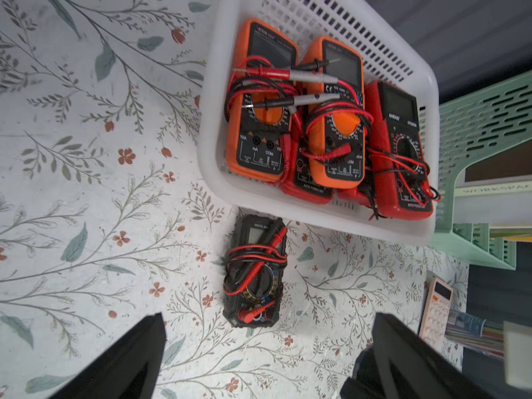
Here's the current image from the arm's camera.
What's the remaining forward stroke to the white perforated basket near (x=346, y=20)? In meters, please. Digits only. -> 0.291
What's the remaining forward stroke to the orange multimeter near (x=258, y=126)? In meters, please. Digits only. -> 0.205
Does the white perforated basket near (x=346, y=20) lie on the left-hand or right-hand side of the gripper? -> right
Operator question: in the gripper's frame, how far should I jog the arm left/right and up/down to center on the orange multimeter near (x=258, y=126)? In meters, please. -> 0.008 to the left, then 0.041 up
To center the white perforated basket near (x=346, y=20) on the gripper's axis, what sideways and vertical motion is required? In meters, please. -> 0.105 to the right, then 0.151 up
